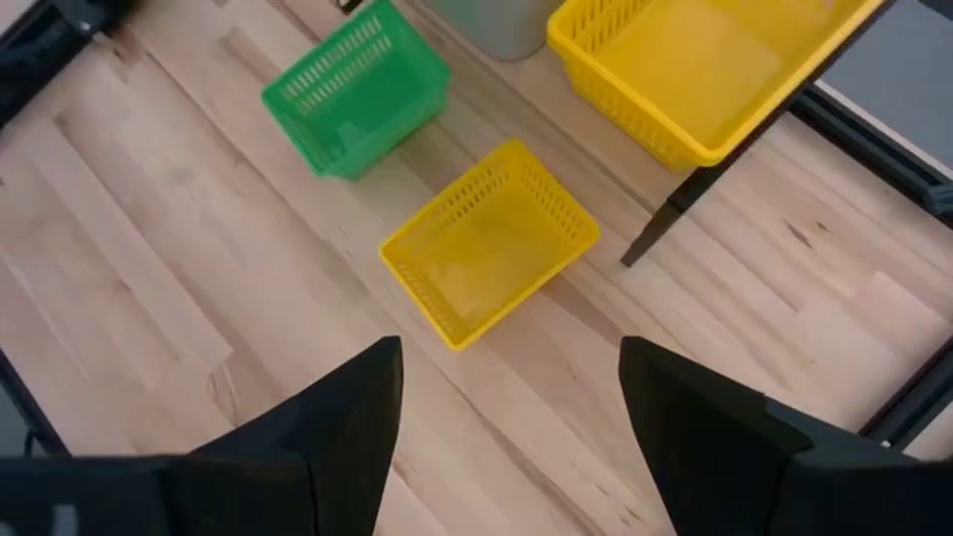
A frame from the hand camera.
[request] How far should the end effector advance along its axis to be level with the loose yellow basket at <492, 261>? Roughly is fine. Tell me briefly.
[reply] It's 329 millimeters.
